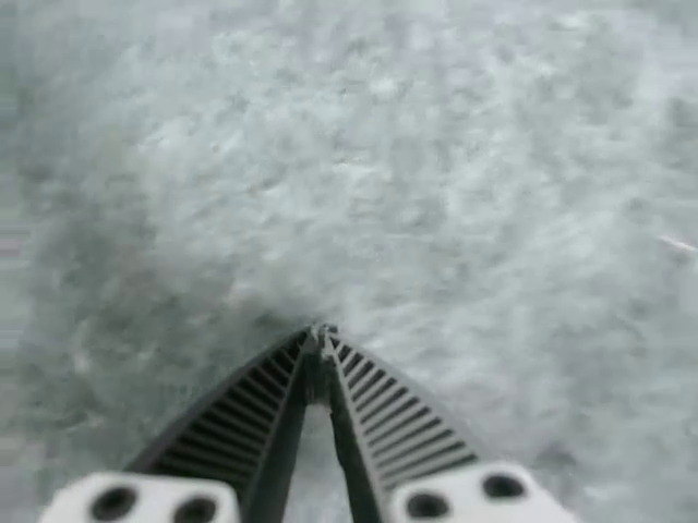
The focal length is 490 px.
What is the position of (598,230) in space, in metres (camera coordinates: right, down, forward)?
(0.063, -0.008, 0.126)

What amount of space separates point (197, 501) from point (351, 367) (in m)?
0.05

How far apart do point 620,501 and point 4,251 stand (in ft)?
0.56

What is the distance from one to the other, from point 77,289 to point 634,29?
16.1 cm

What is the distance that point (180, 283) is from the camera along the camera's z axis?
13.0 centimetres

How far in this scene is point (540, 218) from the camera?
0.416ft

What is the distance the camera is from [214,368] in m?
0.13

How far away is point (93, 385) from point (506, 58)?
138mm

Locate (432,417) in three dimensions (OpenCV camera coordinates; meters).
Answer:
(0.016, 0.029, 0.092)

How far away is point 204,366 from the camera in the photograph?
5.06 inches

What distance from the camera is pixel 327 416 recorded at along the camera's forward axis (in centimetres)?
12.6

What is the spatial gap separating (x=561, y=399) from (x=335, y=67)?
0.340ft

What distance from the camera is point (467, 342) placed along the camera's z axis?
0.13m

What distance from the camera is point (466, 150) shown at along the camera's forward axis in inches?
5.08

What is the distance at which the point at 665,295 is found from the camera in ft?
0.41

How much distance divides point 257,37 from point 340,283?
70 millimetres

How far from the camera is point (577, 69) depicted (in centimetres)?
12.9

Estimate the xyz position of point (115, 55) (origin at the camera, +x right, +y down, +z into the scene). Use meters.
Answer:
(-0.063, -0.056, 0.134)
